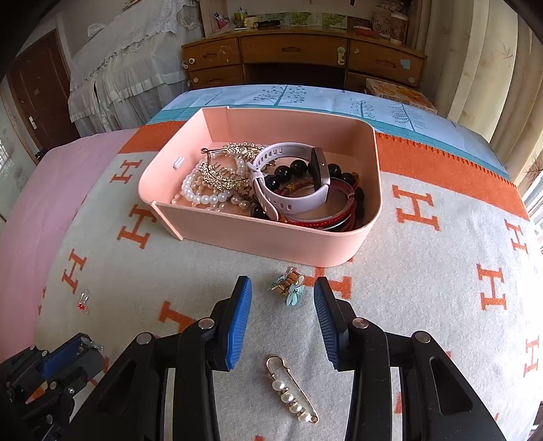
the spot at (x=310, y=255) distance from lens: 5.2 inches
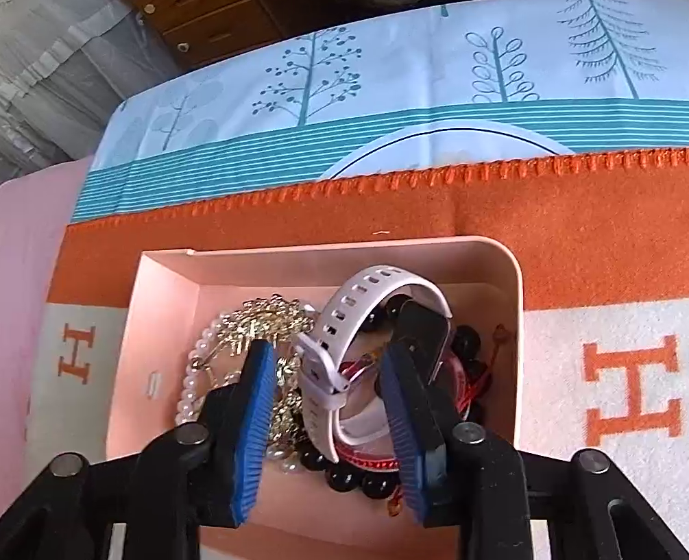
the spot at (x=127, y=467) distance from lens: 2.9 inches
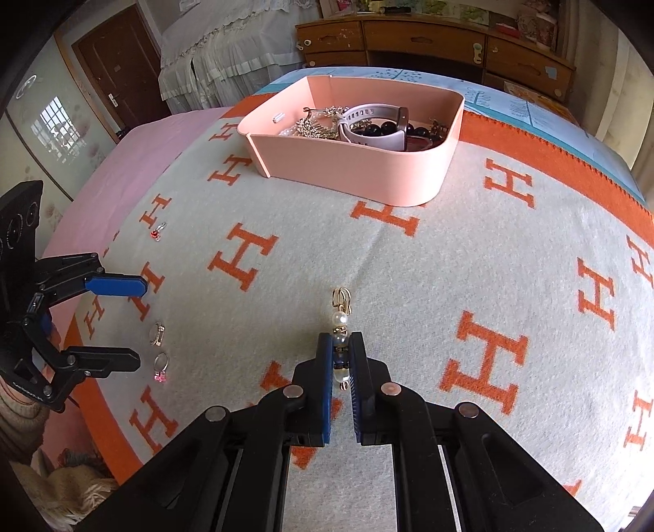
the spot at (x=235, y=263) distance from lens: 6.7 inches
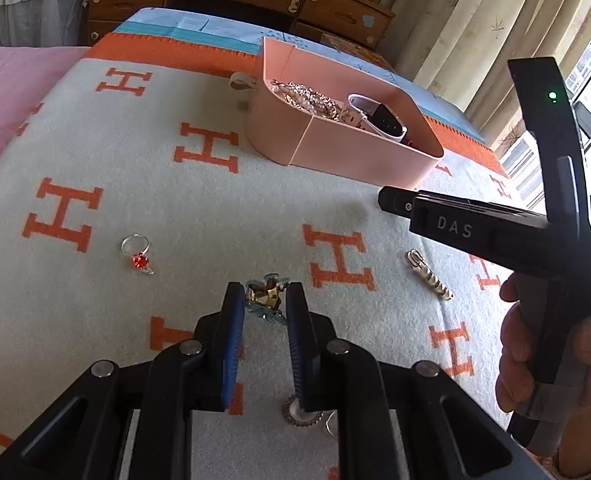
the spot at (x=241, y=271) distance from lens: 6.3 inches
